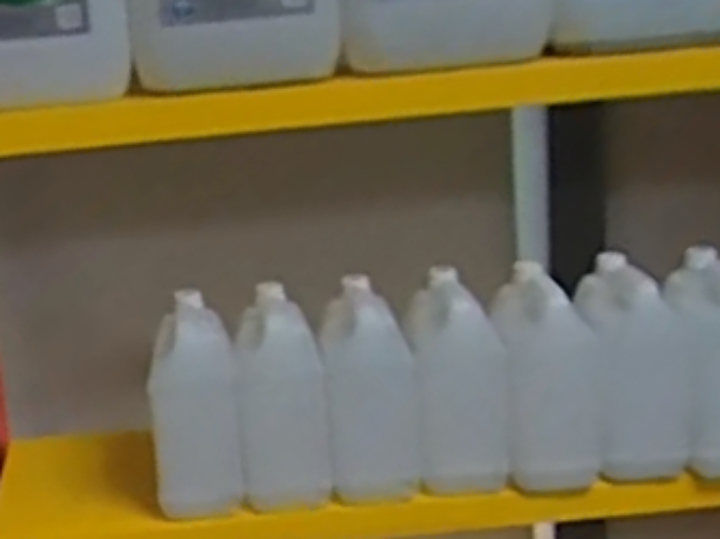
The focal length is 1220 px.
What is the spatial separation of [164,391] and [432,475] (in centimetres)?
40.7

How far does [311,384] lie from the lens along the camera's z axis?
173.8 centimetres

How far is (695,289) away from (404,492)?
0.547m

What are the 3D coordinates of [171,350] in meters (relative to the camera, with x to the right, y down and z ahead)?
(-0.260, 0.112, 1.670)

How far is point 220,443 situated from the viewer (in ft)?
5.628

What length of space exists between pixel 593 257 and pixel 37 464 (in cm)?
91.9

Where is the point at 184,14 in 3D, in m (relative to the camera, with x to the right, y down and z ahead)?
(-0.222, -0.323, 1.537)

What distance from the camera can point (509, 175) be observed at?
2.252 m

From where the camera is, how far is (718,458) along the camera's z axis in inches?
71.83

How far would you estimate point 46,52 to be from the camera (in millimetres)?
1567

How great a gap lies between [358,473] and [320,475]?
0.187ft

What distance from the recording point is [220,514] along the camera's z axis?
1756 millimetres

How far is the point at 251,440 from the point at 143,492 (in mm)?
185

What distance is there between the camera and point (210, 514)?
5.736 feet

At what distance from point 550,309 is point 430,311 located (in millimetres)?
172

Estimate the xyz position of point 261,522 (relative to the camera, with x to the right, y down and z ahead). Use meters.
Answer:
(-0.147, 0.380, 1.821)

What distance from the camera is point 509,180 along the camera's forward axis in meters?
2.254

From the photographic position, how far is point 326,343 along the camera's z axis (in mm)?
1767
